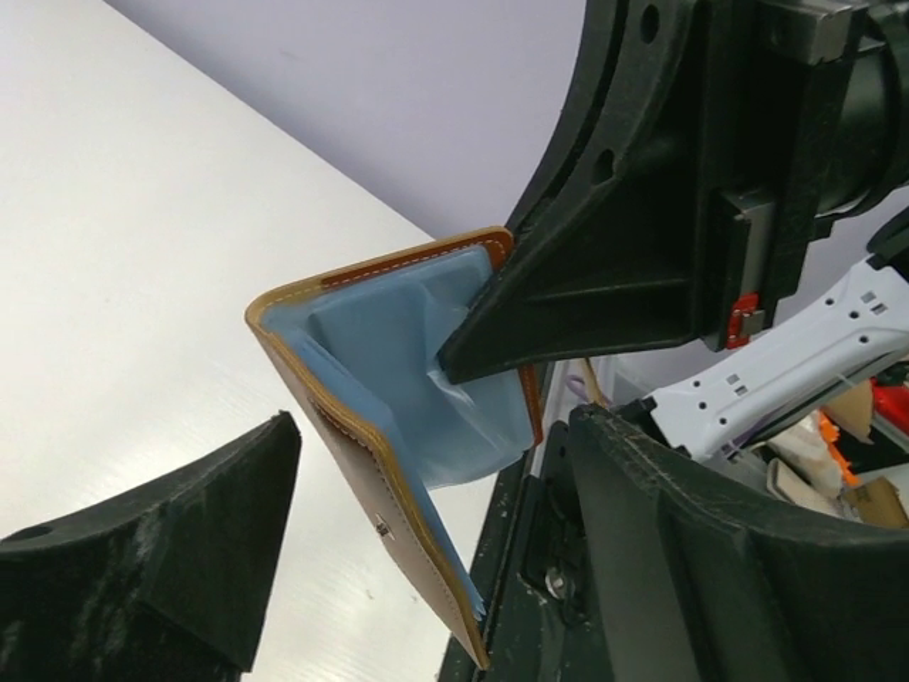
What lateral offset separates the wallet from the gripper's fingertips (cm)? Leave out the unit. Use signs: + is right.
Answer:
-2.6
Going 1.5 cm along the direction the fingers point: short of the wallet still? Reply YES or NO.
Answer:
YES
